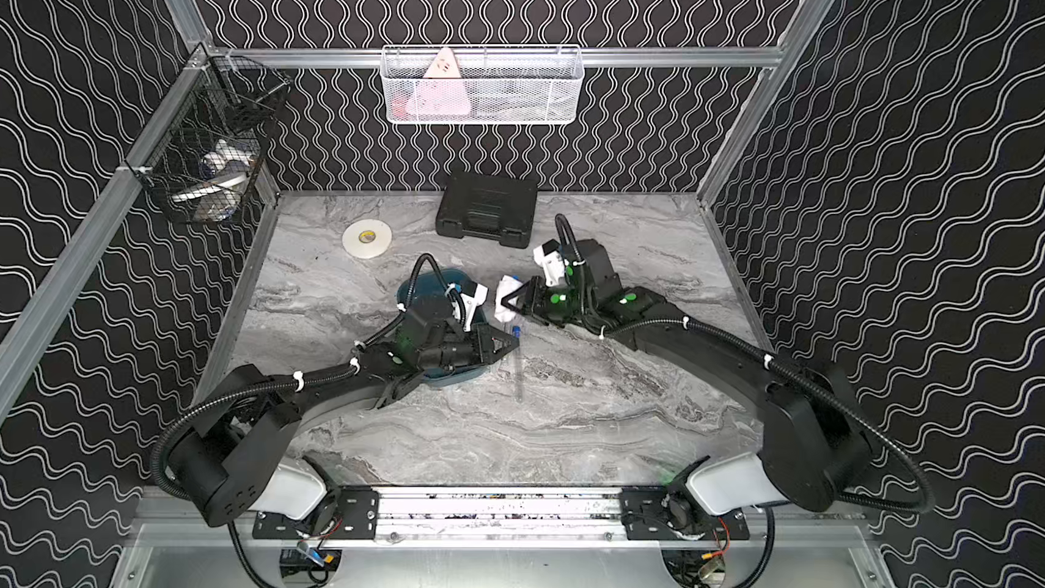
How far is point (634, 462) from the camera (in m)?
0.820
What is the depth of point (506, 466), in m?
0.810
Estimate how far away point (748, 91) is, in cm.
103.3
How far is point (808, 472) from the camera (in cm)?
43.4
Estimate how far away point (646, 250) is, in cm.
112.1
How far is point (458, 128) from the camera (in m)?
1.129
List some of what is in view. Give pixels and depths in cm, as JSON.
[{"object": "pink triangular card", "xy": [442, 91], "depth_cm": 88.0}, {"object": "white wire basket", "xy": [425, 84], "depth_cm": 91.3}, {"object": "white tape roll", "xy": [366, 238], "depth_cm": 113.6}, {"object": "black plastic tool case", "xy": [502, 209], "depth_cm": 113.1}, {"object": "aluminium base rail", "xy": [569, 508], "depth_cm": 77.2}]
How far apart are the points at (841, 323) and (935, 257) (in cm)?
21.2
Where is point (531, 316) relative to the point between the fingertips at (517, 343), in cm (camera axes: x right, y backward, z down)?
1.6, 6.2, -5.7
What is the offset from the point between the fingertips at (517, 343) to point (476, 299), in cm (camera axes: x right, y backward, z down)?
-7.3, 2.4, -8.1
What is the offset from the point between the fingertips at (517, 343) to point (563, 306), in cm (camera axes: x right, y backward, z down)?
6.4, 8.2, -7.6
